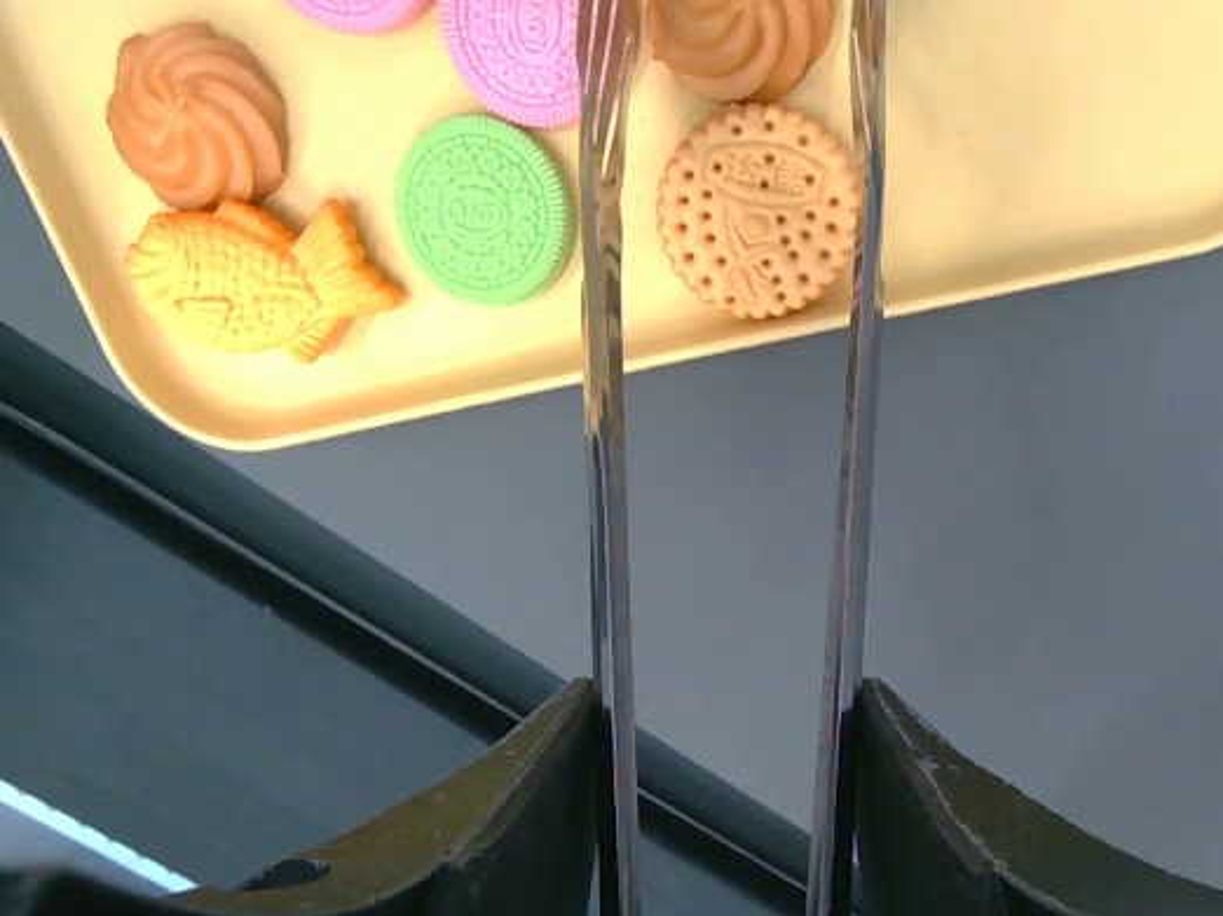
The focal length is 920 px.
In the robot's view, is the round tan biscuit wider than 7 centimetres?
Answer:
No.
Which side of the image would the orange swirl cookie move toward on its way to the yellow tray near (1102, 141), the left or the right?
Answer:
Right.
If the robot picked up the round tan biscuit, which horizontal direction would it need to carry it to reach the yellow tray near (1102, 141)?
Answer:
Right.
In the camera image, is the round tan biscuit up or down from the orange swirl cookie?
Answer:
Down.
